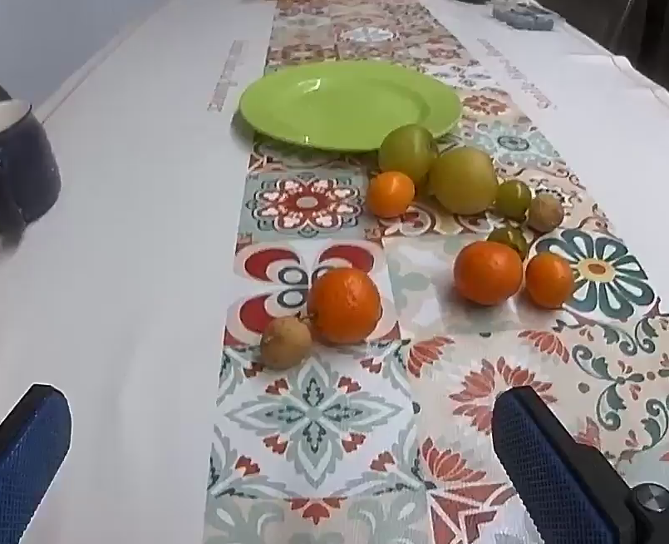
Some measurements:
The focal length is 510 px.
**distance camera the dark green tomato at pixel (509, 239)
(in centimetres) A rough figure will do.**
32 cm

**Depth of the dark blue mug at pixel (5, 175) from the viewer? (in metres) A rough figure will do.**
0.32 m

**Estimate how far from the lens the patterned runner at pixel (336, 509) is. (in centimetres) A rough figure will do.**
21 cm

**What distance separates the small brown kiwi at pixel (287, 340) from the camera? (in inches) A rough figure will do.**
10 in

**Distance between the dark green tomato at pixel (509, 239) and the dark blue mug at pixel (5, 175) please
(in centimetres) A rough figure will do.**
36 cm

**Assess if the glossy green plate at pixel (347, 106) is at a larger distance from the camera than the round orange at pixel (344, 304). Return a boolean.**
true

